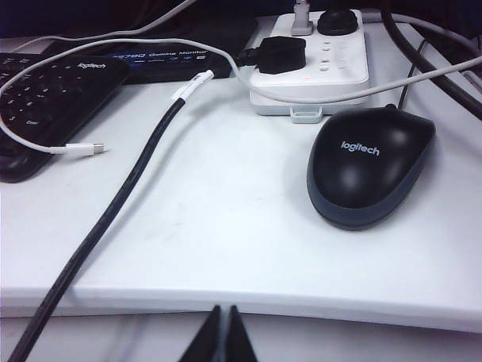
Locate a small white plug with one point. (82, 148)
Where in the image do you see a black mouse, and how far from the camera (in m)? (369, 167), 0.187 m
